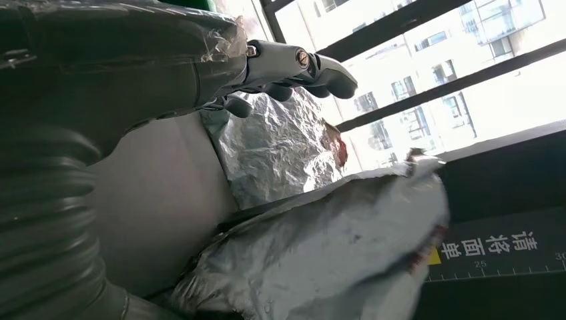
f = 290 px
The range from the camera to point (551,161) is 20.0 cm.
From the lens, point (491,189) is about 21.9 cm away.
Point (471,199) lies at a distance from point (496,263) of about 5.7 cm.
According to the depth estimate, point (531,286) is 22.2 cm from the camera.
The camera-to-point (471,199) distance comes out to 22.6 cm.
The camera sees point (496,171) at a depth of 21.5 cm.
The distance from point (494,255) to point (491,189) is 5.6 cm.
